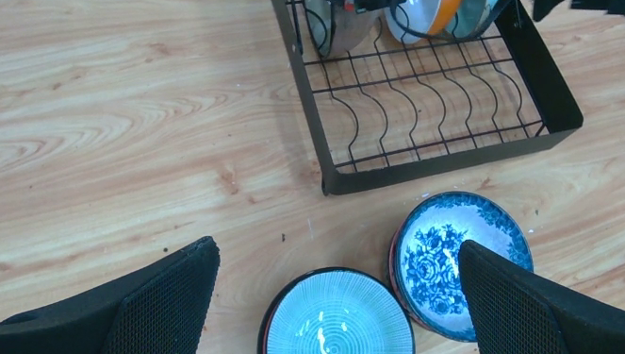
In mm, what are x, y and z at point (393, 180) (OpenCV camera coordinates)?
(83, 4, 410)

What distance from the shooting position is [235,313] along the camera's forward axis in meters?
0.37

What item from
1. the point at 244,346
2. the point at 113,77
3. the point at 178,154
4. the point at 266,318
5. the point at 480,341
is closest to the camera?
the point at 480,341

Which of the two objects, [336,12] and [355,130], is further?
[355,130]

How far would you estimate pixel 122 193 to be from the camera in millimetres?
408

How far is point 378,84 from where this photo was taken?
490 mm

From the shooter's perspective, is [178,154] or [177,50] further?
[177,50]

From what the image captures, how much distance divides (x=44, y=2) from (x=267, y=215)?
35.9cm

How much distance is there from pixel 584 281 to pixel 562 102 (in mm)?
200

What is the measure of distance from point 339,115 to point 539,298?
0.40 meters

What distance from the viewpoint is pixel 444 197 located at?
0.33 m

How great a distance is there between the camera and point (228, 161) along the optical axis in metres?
0.43

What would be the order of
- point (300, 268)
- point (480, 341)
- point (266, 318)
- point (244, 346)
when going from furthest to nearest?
point (300, 268) → point (244, 346) → point (266, 318) → point (480, 341)

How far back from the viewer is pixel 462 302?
0.34 metres

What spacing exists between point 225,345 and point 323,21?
32.0cm

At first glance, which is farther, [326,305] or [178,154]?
[178,154]

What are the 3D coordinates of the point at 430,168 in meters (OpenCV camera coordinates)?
(0.118, -0.008, 0.402)

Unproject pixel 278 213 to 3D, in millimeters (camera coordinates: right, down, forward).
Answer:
(-34, 38, 415)

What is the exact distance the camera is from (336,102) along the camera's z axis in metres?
0.47

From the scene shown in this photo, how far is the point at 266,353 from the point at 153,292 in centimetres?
21.0

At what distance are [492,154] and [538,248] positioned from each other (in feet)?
0.39

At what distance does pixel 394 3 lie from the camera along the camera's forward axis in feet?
1.02

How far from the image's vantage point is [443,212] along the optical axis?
0.35m
